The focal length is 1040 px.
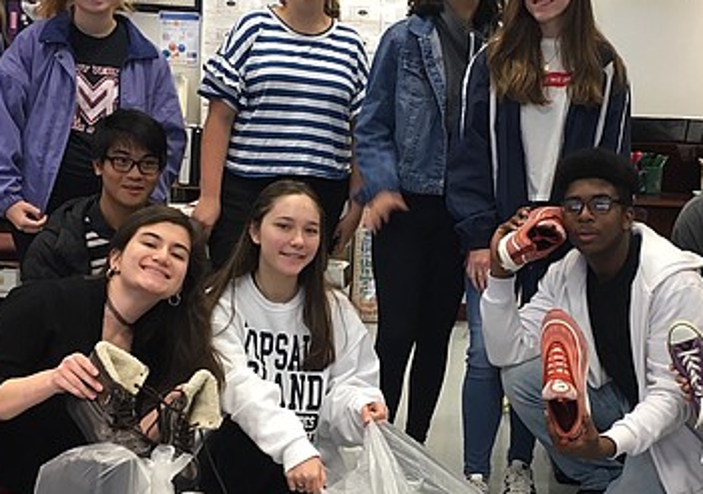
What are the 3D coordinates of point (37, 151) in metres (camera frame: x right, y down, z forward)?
(-0.81, -0.24, 2.78)

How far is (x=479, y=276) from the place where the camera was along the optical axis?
2.71 m

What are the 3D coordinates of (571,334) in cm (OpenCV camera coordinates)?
(51, 20, 240)

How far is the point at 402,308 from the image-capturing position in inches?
112

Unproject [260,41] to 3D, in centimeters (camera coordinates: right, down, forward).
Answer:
(-24, -54, 282)

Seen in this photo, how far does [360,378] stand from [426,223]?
69 centimetres

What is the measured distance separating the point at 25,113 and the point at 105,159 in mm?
425

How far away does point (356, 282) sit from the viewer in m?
5.48

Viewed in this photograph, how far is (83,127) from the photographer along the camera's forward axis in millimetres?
2819

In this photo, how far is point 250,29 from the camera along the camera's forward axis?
284cm

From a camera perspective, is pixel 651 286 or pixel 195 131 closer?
pixel 651 286

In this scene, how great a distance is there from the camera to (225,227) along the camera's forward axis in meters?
2.88

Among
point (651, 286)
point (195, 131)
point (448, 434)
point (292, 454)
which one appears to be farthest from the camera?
point (195, 131)

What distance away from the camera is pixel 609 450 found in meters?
2.32

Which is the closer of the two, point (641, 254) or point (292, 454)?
point (292, 454)

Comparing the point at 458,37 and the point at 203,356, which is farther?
the point at 458,37

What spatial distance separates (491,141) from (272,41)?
0.64 m

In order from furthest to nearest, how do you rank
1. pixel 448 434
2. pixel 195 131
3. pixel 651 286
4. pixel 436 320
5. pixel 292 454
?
pixel 195 131 → pixel 448 434 → pixel 436 320 → pixel 651 286 → pixel 292 454

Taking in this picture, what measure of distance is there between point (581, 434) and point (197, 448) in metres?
0.85

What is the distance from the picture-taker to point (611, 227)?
2447mm

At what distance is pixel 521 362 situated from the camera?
2.72 m

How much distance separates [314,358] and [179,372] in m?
0.33

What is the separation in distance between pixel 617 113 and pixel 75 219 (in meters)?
1.40
